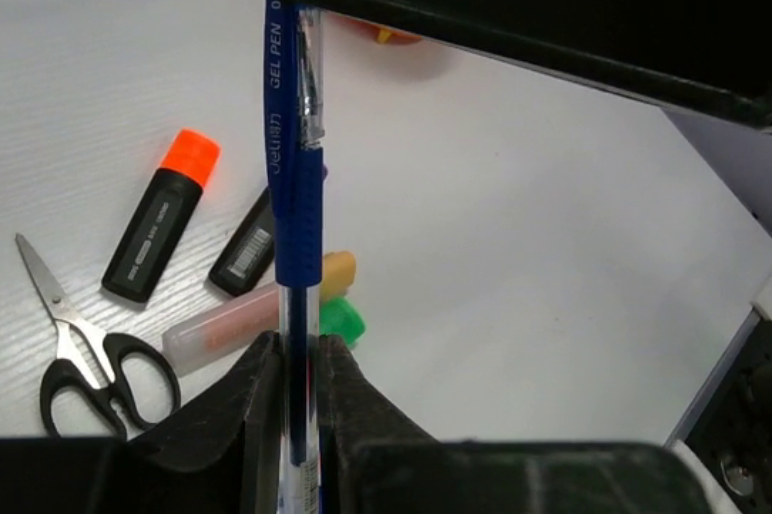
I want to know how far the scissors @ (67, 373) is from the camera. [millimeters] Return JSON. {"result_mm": 245}
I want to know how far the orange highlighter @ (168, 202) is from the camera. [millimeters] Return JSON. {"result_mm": 290}
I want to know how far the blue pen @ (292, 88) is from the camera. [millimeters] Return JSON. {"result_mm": 110}
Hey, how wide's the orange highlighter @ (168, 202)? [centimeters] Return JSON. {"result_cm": 2.6}
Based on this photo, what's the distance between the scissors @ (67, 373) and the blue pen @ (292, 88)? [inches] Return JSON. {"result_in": 7.4}
